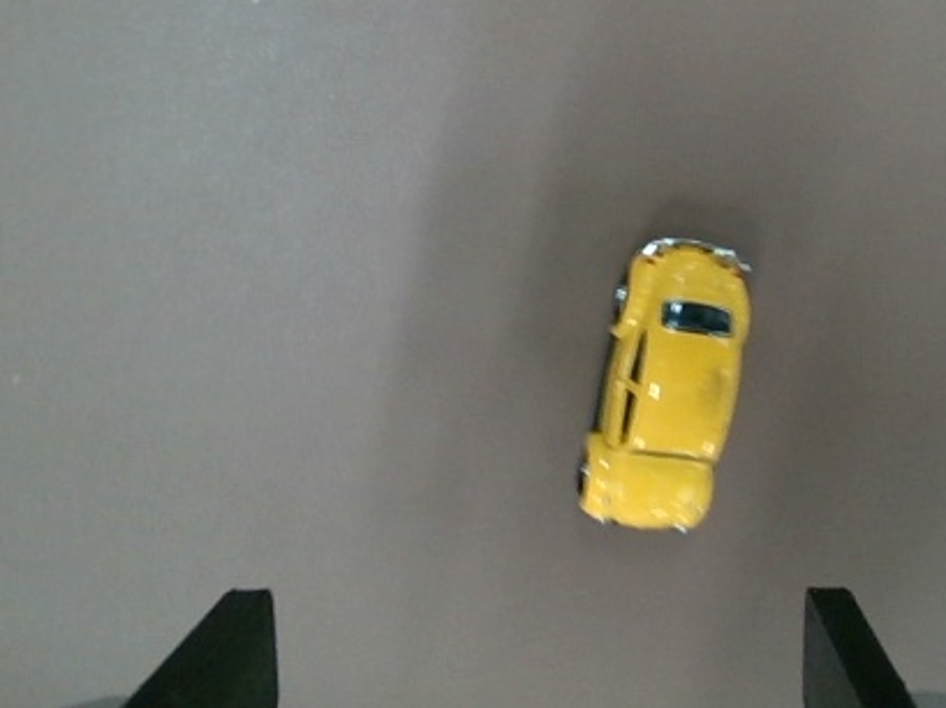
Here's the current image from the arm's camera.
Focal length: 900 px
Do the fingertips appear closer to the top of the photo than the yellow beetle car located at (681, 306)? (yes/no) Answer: No.
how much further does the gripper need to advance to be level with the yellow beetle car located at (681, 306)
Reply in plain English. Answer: Moving straight along its axis, the tool tip reaches the level of the yellow beetle car located at (681, 306) after 13.3 centimetres.
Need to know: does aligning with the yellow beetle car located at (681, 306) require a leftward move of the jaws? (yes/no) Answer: No.
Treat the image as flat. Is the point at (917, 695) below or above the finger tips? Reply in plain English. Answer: In the image, the point at (917, 695) is below the finger tips.
